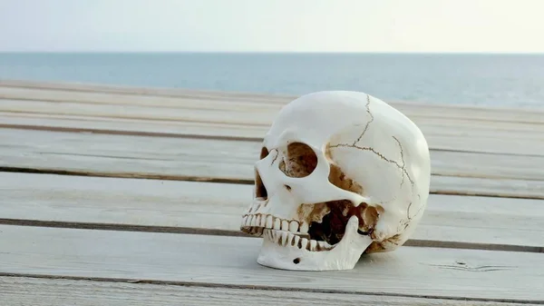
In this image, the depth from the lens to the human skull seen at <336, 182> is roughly 101.5 centimeters.
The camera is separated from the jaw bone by 98.5 centimeters.
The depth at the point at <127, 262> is 97.9 centimeters.
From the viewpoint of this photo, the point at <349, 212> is 101.8 centimeters away.
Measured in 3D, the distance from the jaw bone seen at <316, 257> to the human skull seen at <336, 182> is 8.6 centimeters.
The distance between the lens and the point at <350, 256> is 99.8 centimeters.
